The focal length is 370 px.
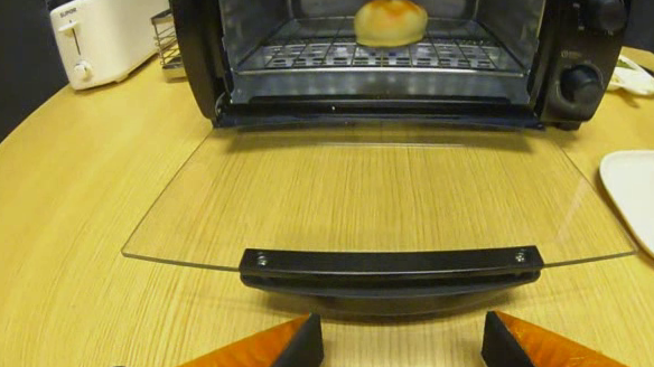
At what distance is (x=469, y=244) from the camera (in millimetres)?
187

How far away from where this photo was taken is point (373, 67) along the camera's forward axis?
0.262m

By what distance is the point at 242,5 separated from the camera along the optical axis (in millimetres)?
259

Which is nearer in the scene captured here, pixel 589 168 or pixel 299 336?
pixel 299 336

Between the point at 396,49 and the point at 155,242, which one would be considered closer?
the point at 155,242

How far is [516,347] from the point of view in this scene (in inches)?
3.94

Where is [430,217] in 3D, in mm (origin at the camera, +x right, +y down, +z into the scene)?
(61, 24, 207)

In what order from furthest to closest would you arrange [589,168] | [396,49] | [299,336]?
[396,49], [589,168], [299,336]

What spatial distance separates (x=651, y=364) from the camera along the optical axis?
101 millimetres

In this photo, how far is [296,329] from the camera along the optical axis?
134 mm

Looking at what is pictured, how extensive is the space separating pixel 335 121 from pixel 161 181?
148 mm

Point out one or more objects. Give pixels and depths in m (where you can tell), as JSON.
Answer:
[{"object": "toaster", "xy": [109, 28]}, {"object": "round desk", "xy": [36, 263]}, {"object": "electric oven", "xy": [394, 22], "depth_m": 0.267}]

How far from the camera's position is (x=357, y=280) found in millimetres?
147

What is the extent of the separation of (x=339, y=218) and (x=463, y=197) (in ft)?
0.262

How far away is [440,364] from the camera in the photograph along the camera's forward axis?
13.9cm

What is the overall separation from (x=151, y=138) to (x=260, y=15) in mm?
164

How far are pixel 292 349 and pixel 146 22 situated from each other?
0.546 m

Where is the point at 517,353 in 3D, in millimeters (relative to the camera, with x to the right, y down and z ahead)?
(61, 67, 96)
